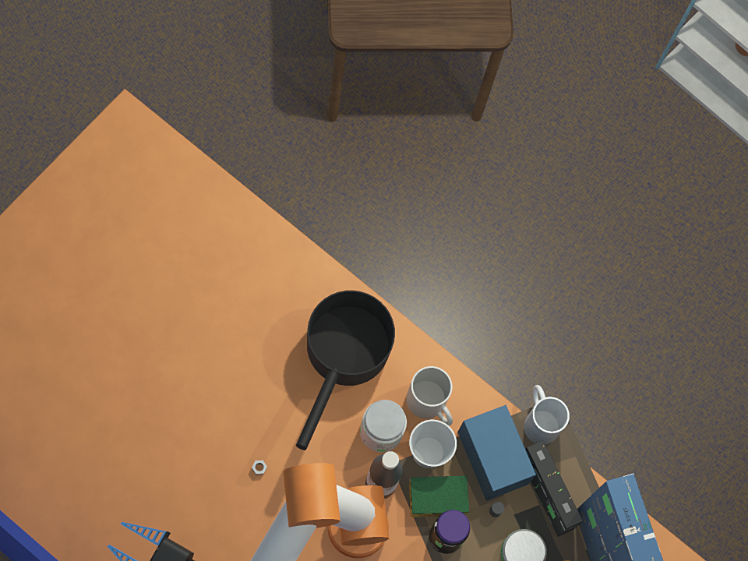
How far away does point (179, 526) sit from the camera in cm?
324.4

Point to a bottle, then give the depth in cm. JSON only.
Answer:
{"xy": [385, 472], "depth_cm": 311.9}

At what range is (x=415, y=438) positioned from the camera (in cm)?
329.3

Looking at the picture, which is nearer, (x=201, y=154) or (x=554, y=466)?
(x=554, y=466)

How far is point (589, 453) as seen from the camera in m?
4.228

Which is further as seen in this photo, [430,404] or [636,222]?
[636,222]

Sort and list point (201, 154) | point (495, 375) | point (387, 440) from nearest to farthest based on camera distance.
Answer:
1. point (387, 440)
2. point (201, 154)
3. point (495, 375)

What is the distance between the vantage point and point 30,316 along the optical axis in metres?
3.348

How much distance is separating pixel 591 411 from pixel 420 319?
19.14 inches

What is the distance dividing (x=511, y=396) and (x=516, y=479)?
1.043 meters

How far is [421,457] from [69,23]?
1.784 m

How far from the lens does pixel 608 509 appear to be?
10.045 feet

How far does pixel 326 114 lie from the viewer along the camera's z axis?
14.611ft

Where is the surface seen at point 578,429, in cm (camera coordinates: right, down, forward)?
(50.9, 37.1, 424.4)

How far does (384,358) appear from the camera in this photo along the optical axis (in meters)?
3.277

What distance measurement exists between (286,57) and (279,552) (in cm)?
191.5

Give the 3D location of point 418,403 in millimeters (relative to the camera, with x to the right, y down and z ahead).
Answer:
(86, 234, 3257)

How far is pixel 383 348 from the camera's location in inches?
132.98

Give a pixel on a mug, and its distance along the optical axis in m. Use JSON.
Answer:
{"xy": [430, 394], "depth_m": 3.356}
